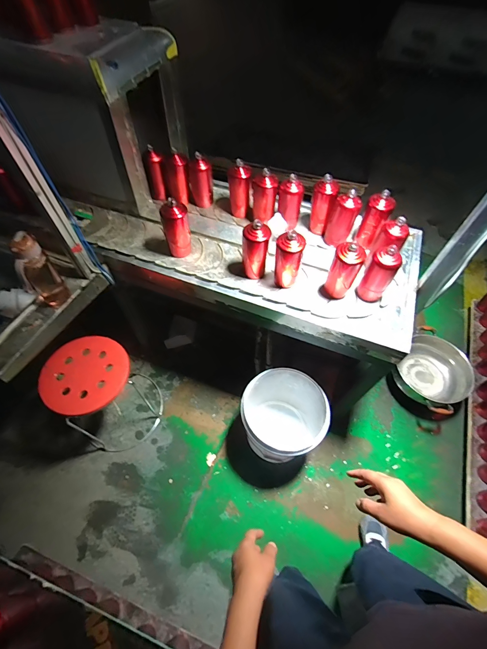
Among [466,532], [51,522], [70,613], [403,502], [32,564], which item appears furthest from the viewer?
[51,522]

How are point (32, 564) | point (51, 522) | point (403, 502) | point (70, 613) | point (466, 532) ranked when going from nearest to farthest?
point (466, 532) < point (403, 502) < point (70, 613) < point (32, 564) < point (51, 522)

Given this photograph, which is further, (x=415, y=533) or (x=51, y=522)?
(x=51, y=522)

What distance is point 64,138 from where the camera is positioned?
1081 millimetres

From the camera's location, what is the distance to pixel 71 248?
0.918 m

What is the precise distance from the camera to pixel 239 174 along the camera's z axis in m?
1.068

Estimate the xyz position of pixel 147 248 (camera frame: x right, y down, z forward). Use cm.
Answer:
(-33.8, -26.9, 108.6)

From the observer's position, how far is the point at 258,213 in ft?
3.761

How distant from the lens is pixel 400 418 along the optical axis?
154.1 centimetres

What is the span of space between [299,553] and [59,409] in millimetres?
1061

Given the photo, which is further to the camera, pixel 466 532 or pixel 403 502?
pixel 403 502

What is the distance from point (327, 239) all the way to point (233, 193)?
0.387 meters

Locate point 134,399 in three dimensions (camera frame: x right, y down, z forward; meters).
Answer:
(-0.540, 0.369, 1.524)

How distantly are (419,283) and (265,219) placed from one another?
568 millimetres

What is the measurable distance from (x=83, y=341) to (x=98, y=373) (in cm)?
15.9

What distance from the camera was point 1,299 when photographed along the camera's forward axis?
1.114 meters

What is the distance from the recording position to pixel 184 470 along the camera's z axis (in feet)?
4.422

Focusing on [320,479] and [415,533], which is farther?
[320,479]

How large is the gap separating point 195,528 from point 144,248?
111.7cm

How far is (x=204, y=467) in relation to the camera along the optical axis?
1352 millimetres

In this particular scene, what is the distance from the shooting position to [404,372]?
1502 millimetres

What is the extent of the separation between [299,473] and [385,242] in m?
0.999

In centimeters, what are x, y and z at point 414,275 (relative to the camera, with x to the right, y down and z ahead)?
(56.0, -16.2, 100.8)
